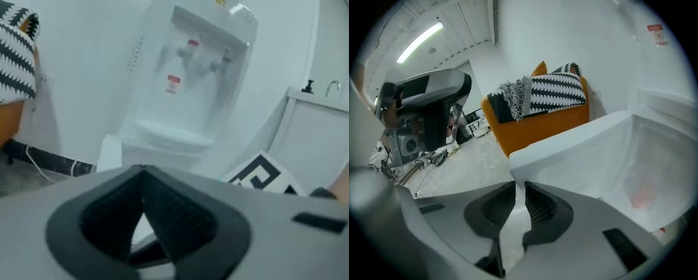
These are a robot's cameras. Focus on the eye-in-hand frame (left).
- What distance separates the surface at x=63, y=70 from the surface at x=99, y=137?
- Just about 32.1 cm.
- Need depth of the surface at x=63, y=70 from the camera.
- About 52.0 cm from the camera.
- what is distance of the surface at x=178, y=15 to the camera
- It's roughly 31.8 cm from the lens.
